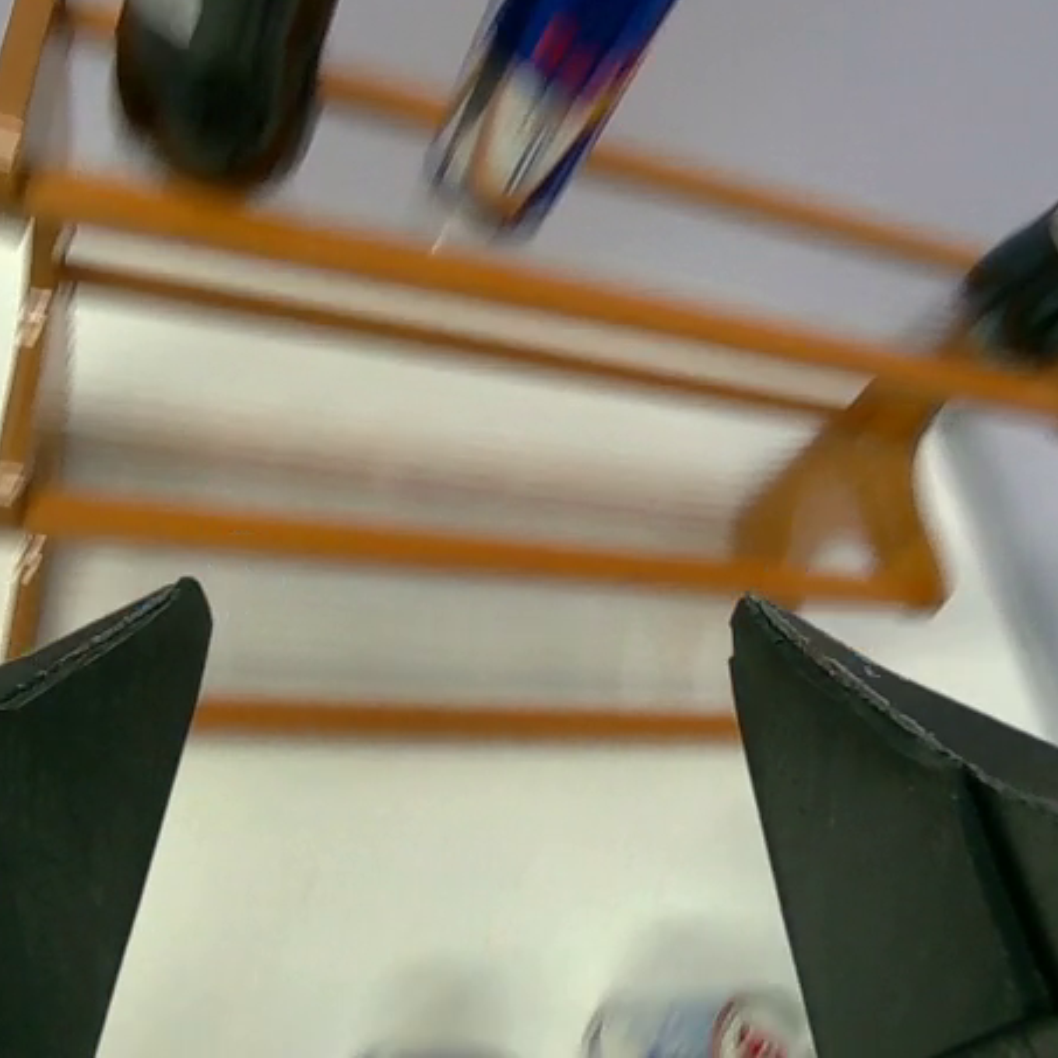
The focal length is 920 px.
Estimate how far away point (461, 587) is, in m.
0.60
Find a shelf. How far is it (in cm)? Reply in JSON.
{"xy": [461, 288], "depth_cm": 32.3}
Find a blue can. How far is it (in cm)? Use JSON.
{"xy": [566, 54], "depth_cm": 27.3}
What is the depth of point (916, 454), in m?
0.55
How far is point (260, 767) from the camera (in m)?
0.50
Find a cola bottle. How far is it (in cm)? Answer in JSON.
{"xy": [227, 54], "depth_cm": 25.6}
